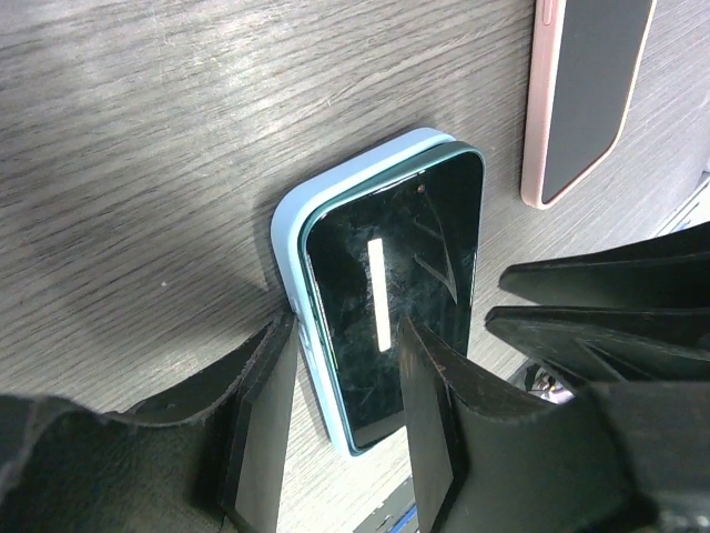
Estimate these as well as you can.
[request] Horizontal alignment with the phone @ x=588, y=41 requires moving which way, left or right?
[reply] Right.
[request] Along the line the hand is pointing, how far ahead of the fingertips does the phone @ x=588, y=41 lie?
[reply] Approximately 104 millimeters.
